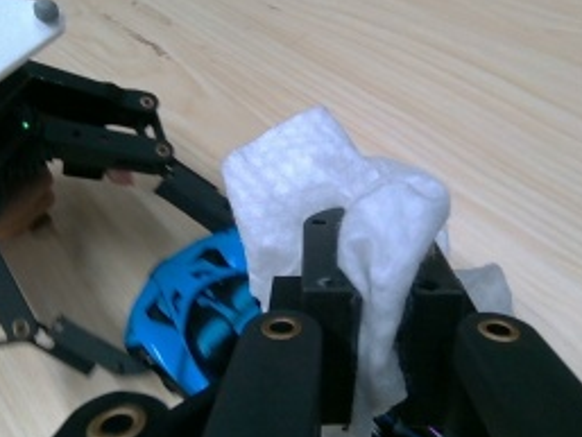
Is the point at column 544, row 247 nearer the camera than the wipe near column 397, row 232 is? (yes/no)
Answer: No.
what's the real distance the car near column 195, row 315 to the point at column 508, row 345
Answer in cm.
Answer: About 14.3cm apart.
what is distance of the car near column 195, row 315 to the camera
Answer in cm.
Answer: 18.9cm from the camera.
